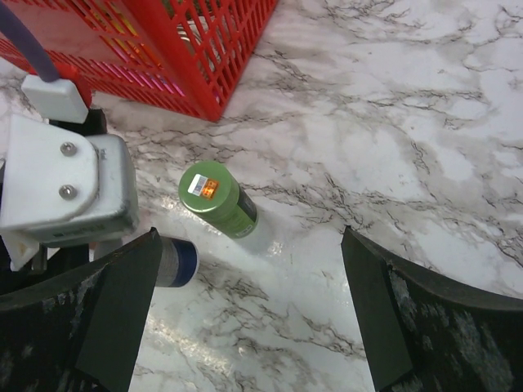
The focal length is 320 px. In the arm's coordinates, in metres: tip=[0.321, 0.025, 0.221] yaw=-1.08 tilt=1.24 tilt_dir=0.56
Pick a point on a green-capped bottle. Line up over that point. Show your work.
Green-capped bottle: at (209, 191)
Going straight down, the gripper lands at: (296, 285)
Gap right in the picture ≈ -0.062 m
Gap up in the picture ≈ 0.069 m
Picture right, in the arm's axes = (cos(yaw), sin(yaw)) = (cos(-1.08), sin(-1.08)) = (0.471, -0.882)
Picture up, in the arm's axes = (-sin(yaw), cos(yaw)) = (0.882, 0.471)
Move = gap right × picture right + gap up × picture up = -0.062 × (0.471, -0.882) + 0.069 × (0.882, 0.471) = (0.032, 0.087) m
Goal = tip + move = (0.321, 0.025) + (0.032, 0.087) = (0.353, 0.112) m
Distance to move = √(0.032² + 0.087²) = 0.093 m
Lined up already (within 0.02 m)? 0.093 ≥ 0.02, so no
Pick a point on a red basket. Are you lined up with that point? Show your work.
Red basket: at (172, 55)
Going straight down, the gripper lands at: (296, 285)
Gap right in the picture ≈ -0.089 m
Gap up in the picture ≈ 0.187 m
Picture right, in the arm's axes = (cos(yaw), sin(yaw)) = (cos(-1.08), sin(-1.08)) = (0.471, -0.882)
Picture up, in the arm's axes = (-sin(yaw), cos(yaw)) = (0.882, 0.471)
Move = gap right × picture right + gap up × picture up = -0.089 × (0.471, -0.882) + 0.187 × (0.882, 0.471) = (0.123, 0.167) m
Goal = tip + move = (0.321, 0.025) + (0.123, 0.167) = (0.444, 0.192) m
Distance to move = √(0.123² + 0.167²) = 0.207 m
Lined up (within 0.02 m)? 0.207 ≥ 0.02, so no
